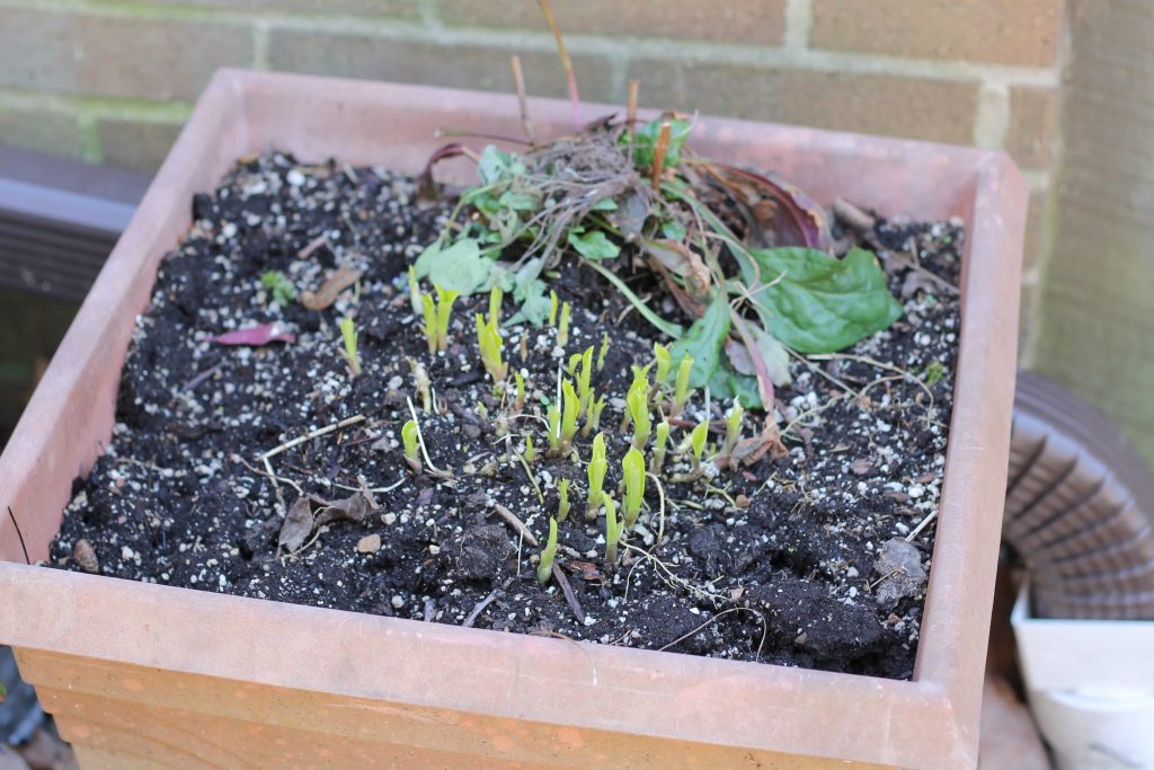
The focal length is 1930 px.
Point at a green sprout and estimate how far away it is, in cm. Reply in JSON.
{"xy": [632, 485], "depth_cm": 78.8}
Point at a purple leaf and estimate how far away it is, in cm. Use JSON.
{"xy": [255, 335], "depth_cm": 92.1}
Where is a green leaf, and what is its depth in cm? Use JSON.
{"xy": [820, 297], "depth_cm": 90.7}
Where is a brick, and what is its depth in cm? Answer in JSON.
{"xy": [433, 63], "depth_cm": 111.2}
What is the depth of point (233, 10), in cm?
112.2
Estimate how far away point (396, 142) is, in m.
1.01
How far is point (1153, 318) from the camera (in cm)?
112.5
